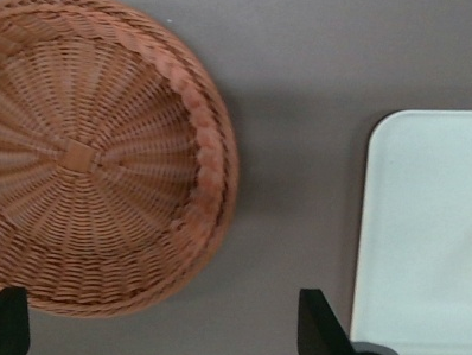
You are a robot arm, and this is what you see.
Input: What's the left-right, up-down, front-back correction to get the jaws on the basket at pixel (x=70, y=152) in m?
Output: left: 0.110; up: 0.001; forward: 0.276
